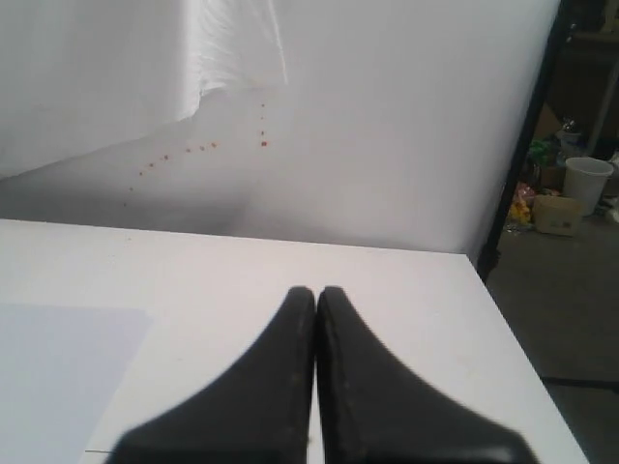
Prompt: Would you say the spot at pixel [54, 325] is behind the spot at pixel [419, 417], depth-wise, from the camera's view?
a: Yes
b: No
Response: a

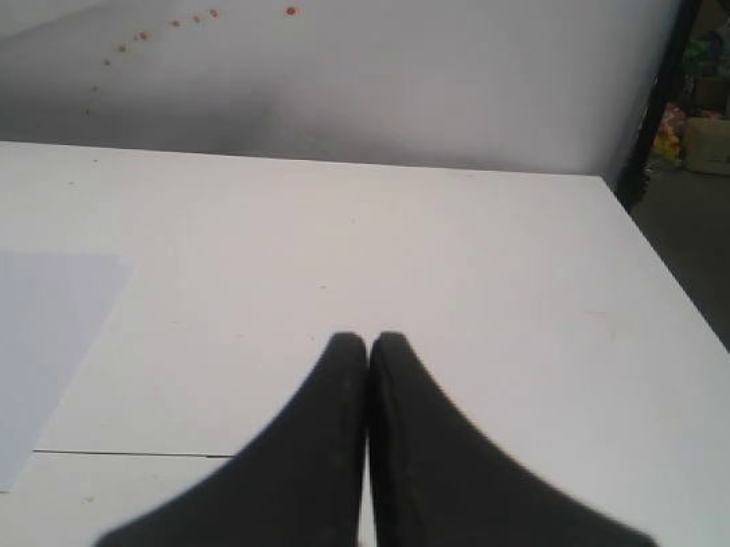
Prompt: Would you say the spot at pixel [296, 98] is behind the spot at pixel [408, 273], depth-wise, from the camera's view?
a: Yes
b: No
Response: a

